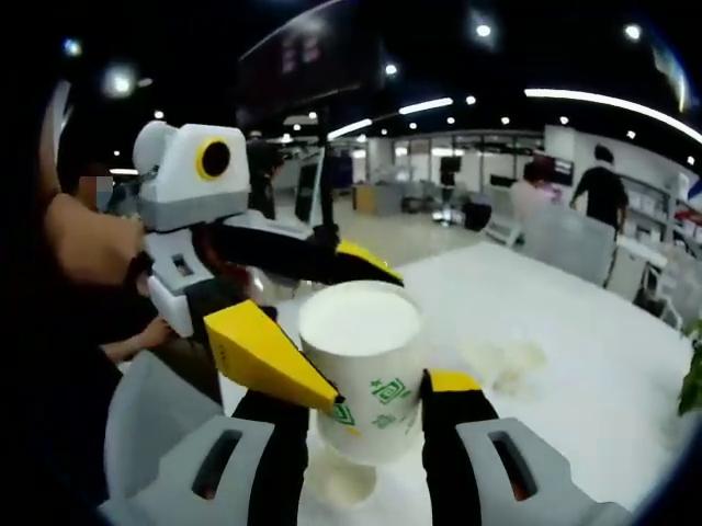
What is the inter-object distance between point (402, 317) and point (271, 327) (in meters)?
0.049

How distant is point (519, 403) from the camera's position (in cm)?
27.5

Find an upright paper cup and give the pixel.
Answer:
[362, 367]

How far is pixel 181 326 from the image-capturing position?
74 mm

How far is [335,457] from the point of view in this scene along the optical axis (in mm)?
232

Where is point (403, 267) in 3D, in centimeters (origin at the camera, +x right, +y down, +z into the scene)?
(14.3, 0.5, 80.8)

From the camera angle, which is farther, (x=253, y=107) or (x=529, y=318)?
(x=253, y=107)

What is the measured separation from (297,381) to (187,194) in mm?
117

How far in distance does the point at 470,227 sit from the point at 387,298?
465.4 centimetres

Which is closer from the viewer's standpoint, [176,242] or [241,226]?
[176,242]

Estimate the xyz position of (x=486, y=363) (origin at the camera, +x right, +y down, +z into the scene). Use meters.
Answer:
(0.182, 0.142, 0.285)

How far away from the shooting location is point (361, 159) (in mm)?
5634

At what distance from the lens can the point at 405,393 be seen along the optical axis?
8.3 centimetres

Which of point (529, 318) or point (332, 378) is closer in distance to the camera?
point (332, 378)

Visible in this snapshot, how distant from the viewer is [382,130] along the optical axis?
5467 millimetres

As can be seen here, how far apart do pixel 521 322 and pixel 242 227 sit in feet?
2.012

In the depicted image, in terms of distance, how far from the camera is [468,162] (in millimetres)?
5159

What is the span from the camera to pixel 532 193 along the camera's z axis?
1.701m
